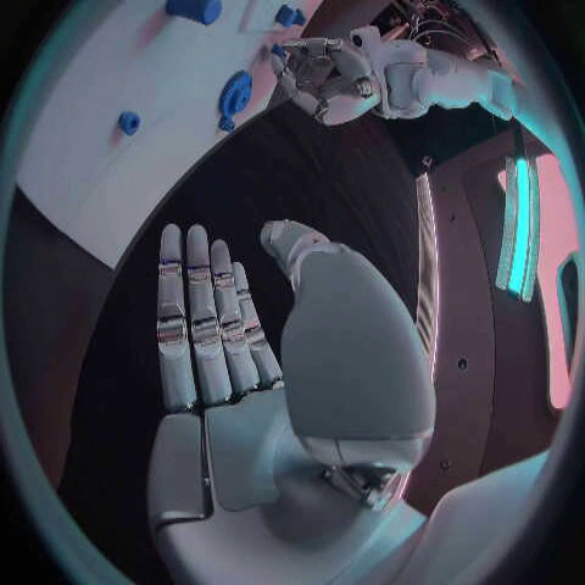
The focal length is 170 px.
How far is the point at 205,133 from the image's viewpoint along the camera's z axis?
0.575 ft

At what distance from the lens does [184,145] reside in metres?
0.154
